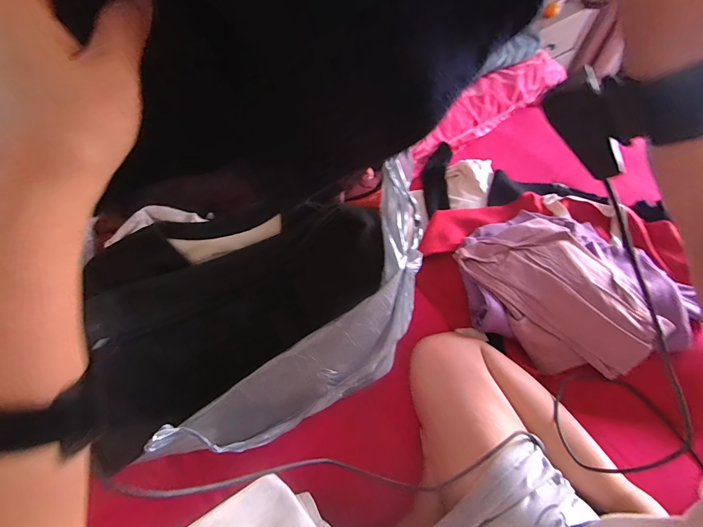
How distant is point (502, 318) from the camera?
58.7cm

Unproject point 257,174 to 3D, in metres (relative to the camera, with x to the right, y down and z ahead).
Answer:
(-0.125, -0.118, 0.457)

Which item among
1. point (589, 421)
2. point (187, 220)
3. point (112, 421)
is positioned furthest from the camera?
point (589, 421)

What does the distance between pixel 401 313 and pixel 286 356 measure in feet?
0.511

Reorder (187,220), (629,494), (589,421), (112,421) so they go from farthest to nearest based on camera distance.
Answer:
(589,421), (629,494), (187,220), (112,421)

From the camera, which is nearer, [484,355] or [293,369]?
[293,369]

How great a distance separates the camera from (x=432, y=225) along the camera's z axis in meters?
0.722

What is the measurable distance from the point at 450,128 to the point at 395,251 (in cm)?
53.2

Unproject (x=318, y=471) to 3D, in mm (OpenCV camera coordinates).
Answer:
(-52, 328, 540)

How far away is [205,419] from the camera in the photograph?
42.3 cm

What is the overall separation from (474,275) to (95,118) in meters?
0.582

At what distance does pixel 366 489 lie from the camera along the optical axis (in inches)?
20.87

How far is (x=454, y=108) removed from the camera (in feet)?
2.753

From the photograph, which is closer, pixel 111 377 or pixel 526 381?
pixel 111 377

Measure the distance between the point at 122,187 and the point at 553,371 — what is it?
71.0 cm

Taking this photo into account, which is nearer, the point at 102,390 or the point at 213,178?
the point at 102,390

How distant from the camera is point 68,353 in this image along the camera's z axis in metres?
0.173

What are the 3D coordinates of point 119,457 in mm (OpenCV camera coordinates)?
(-247, 207, 366)

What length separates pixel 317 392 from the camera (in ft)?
1.414

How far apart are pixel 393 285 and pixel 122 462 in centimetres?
35.4

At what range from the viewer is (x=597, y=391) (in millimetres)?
566

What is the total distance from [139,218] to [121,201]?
3.5 centimetres

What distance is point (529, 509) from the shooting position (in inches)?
16.28
